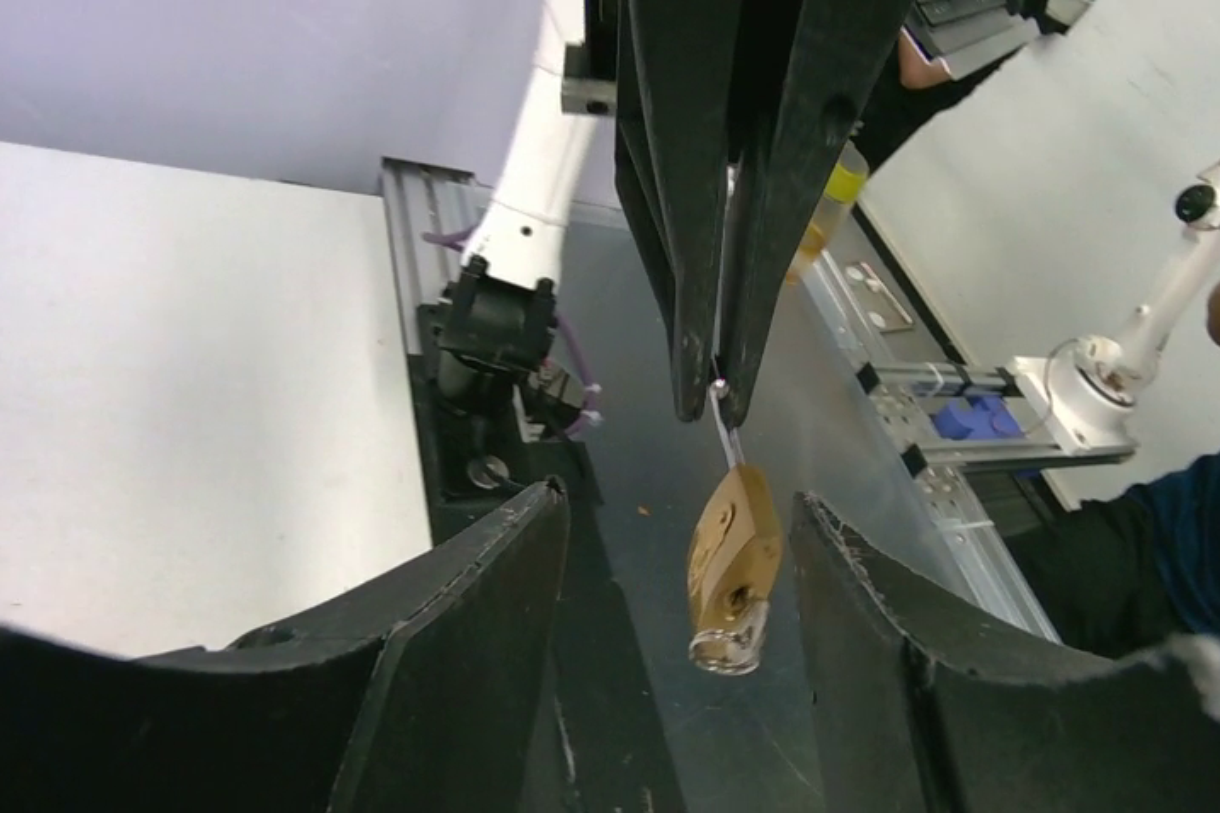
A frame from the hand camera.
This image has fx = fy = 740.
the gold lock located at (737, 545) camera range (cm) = 16.7
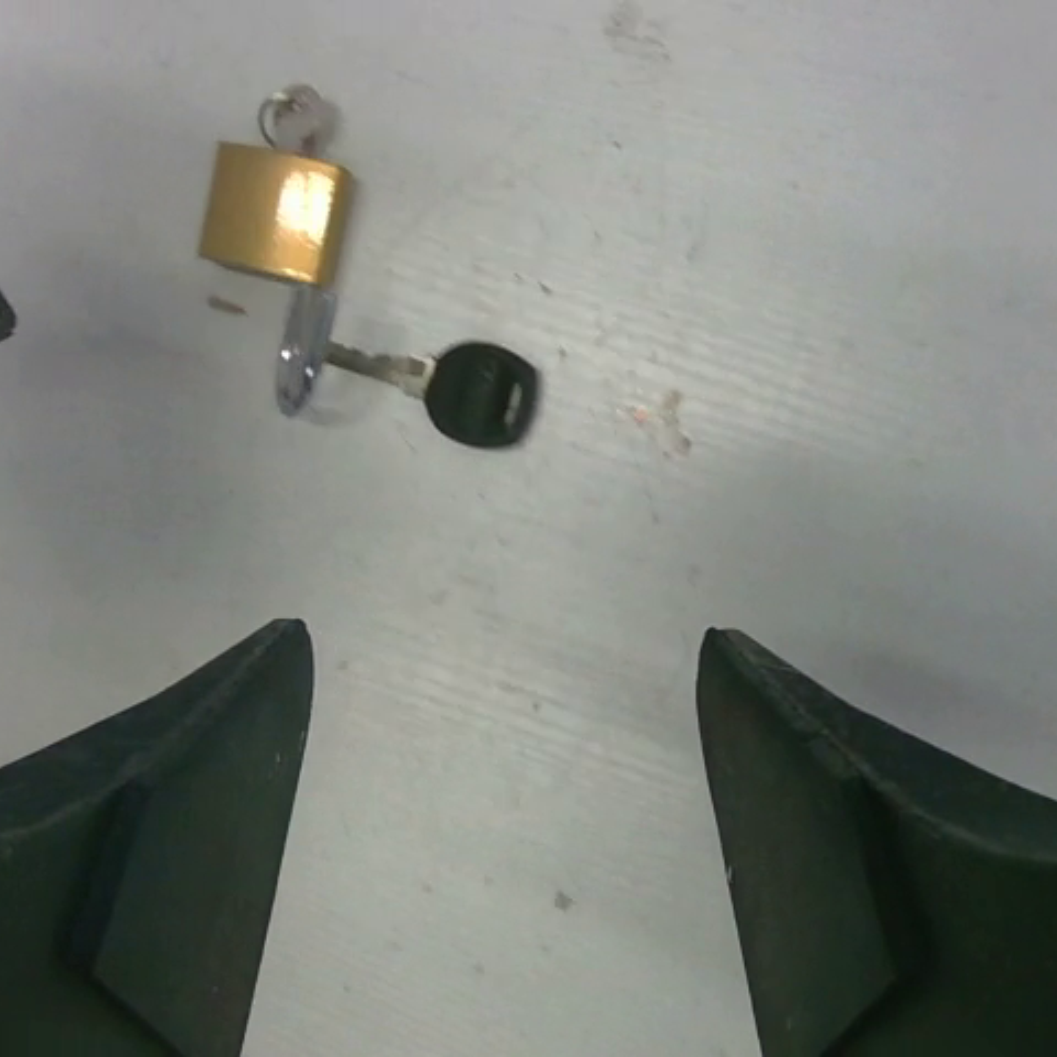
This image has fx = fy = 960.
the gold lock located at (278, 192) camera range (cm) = 24.5
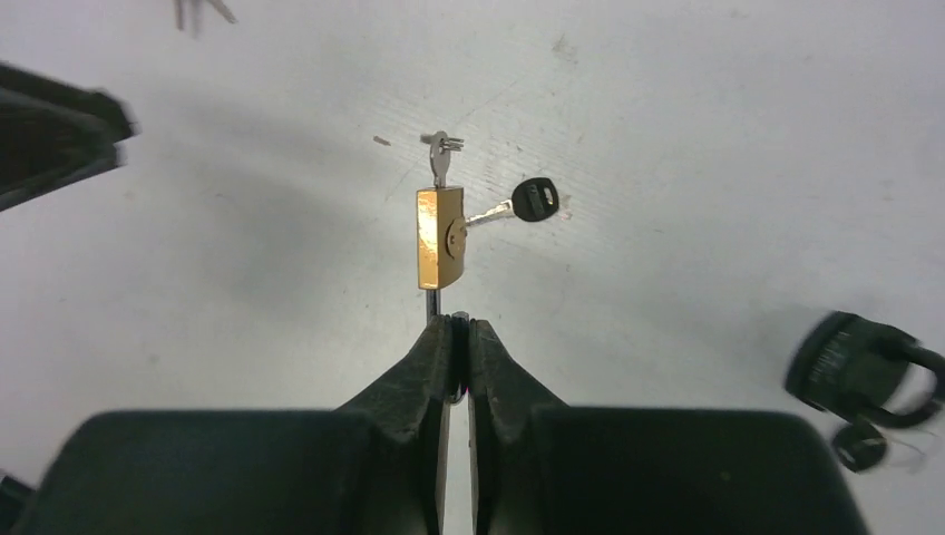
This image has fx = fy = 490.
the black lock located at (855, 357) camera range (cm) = 24.3
